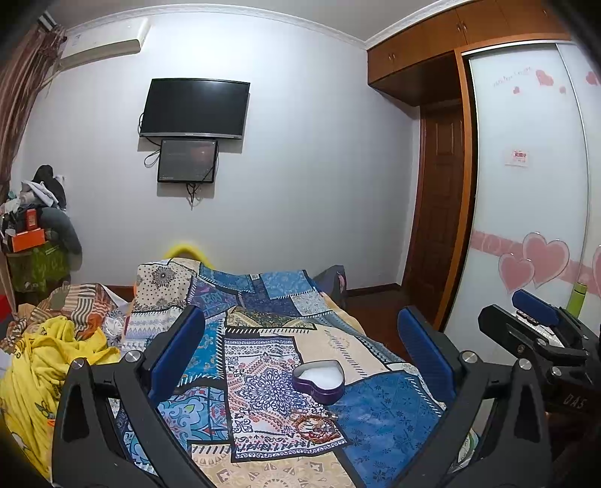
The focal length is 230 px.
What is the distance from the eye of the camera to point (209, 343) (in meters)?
0.44

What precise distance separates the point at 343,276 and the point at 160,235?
1391 mm

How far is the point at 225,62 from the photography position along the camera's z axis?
127.0 centimetres

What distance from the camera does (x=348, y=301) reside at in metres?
2.10

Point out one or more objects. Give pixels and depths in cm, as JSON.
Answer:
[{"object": "purple heart-shaped tin", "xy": [319, 380], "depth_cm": 37.8}, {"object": "patchwork bedspread", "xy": [383, 416], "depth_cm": 28.6}]

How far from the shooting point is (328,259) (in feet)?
6.49

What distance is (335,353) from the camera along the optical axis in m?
0.49

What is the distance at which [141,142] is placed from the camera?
1.20 meters

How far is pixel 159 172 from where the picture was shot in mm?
1249

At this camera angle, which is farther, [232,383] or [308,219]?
[308,219]

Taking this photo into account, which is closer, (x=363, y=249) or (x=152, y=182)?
(x=152, y=182)

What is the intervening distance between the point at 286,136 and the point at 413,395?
66.68 inches

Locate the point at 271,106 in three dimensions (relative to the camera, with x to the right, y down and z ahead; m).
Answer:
(-0.222, -1.009, 1.496)

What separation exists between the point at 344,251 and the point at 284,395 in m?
1.73

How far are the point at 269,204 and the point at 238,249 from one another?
1.320 ft

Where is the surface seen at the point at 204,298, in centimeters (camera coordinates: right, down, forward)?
(-32.2, 18.8, 70.9)

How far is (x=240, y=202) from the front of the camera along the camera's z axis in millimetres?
1587

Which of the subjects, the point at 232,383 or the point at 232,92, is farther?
the point at 232,92
